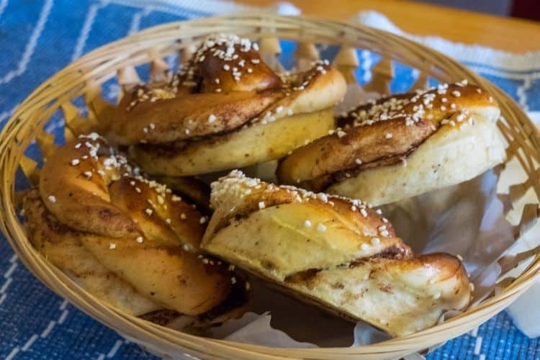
Determine the length of the braided pastry near (333, 255). Answer in cm. 11.0 cm.
The braided pastry near (333, 255) is how far from the camera, in cm? 38.9 cm.
